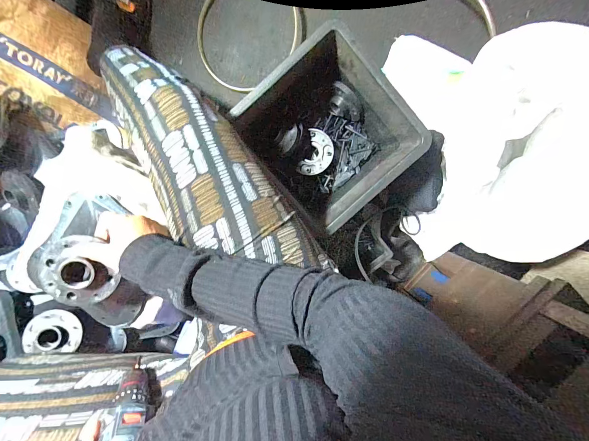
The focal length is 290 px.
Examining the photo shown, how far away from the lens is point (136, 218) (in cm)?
39.0

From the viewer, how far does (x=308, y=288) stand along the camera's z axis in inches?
11.78

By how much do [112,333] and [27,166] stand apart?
39.0cm

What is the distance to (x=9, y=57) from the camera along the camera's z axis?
0.639m

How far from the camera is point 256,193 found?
370 mm

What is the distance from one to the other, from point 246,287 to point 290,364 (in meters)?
0.090

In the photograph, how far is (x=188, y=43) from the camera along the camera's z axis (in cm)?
67.9

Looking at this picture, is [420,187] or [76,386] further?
[420,187]

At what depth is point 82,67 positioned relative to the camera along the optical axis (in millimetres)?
666

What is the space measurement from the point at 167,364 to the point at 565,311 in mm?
608

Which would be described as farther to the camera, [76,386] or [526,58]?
[526,58]

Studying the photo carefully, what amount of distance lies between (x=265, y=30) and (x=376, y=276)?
65.7 cm

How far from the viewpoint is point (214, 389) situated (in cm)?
27.5

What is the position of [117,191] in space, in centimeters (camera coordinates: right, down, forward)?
(-28.6, -4.7, 46.8)

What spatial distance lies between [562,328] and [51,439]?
2.328 feet

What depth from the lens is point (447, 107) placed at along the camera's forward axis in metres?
0.656

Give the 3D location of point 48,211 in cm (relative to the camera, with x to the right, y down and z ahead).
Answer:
(-39.0, -1.5, 45.9)

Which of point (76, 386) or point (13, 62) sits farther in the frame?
point (13, 62)

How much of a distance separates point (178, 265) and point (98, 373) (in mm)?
257

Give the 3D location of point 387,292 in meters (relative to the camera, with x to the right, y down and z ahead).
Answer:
(0.085, 0.065, 0.263)

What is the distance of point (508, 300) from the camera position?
1.646 ft

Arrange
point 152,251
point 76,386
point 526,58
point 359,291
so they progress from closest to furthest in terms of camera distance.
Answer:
point 359,291, point 152,251, point 76,386, point 526,58

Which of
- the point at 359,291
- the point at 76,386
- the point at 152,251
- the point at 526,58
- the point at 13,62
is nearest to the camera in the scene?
the point at 359,291
